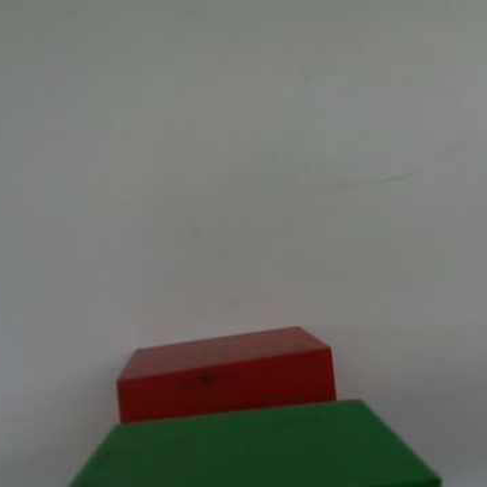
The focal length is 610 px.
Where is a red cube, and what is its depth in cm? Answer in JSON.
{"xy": [225, 375], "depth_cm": 16.4}
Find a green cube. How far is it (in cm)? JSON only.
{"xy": [256, 447], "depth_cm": 13.7}
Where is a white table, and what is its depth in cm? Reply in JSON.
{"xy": [434, 203], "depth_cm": 19.4}
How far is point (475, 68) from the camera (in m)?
0.192
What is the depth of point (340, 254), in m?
0.193
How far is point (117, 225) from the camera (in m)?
0.189
